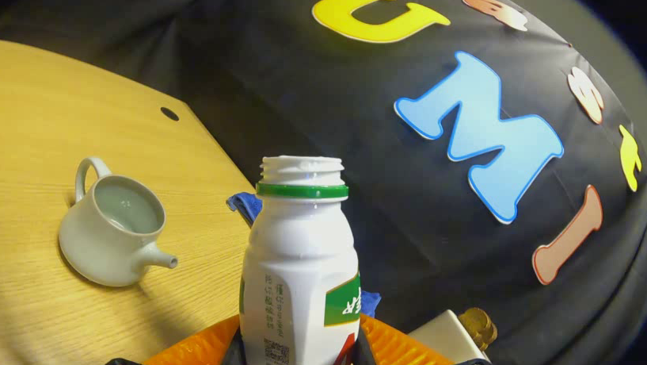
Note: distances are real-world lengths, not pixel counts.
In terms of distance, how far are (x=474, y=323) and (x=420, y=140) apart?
40.0 centimetres

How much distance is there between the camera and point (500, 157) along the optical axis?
43.0cm

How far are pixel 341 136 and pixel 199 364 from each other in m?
0.489

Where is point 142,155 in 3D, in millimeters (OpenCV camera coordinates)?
(-290, -58, 332)

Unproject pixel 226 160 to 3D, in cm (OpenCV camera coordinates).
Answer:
(-22.6, -6.2, 56.4)

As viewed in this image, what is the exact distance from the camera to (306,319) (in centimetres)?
7.9

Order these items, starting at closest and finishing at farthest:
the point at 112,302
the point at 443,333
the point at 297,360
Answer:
the point at 297,360
the point at 112,302
the point at 443,333

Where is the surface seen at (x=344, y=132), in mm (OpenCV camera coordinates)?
(43, -116, 509)

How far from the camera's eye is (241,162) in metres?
0.567

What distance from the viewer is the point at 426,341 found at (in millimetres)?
339

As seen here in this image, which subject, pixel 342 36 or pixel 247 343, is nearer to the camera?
pixel 247 343

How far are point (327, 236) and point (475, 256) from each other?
0.484 m

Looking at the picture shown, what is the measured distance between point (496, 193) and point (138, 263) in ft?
1.857

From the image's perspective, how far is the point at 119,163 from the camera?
27.0 cm

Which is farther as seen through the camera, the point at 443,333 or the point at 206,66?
the point at 206,66

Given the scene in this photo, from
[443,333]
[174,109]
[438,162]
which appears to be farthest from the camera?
[174,109]

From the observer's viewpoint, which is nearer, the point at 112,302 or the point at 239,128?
the point at 112,302

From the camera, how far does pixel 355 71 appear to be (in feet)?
1.682

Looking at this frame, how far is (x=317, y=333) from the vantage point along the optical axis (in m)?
0.081

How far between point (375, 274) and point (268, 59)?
62.0cm

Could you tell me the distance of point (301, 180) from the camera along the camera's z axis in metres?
0.091

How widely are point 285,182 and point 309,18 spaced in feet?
2.233

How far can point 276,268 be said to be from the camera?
81 millimetres
